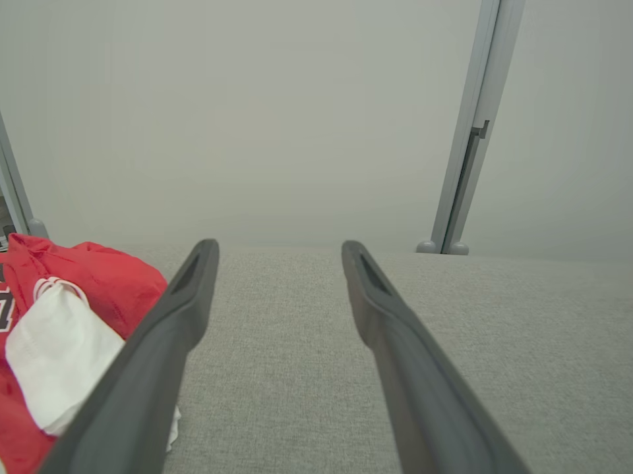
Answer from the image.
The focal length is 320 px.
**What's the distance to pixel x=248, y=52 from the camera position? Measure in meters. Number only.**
0.58

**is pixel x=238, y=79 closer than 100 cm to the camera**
yes

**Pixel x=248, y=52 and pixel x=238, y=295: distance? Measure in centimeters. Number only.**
47

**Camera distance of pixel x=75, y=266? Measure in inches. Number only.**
9

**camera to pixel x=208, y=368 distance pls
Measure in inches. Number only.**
10

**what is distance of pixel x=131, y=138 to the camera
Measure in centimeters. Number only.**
66

